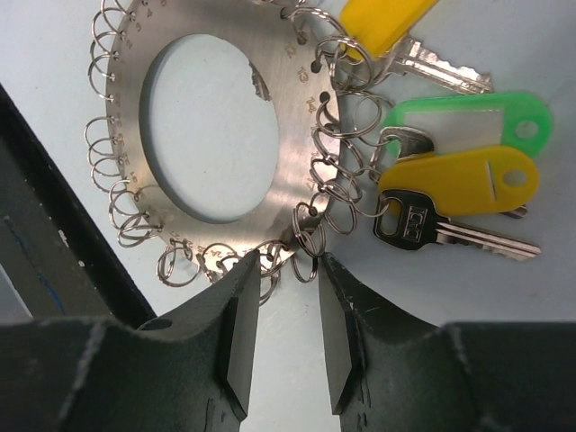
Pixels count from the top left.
Input: Quick check: fingertips to the top yellow-tagged key @ <376, 22>, along the approach axis, how far?
A. 2.9 inches B. 1.6 inches
Output: B
Input: What's the straight-line gap from fingertip to the silver key @ <423, 227>?
A. 4.7 inches B. 2.2 inches C. 9.9 inches
Output: B
Input: I need to center on the top yellow-tagged key @ <376, 22>. Shift left or right?
A. right B. left
Output: A
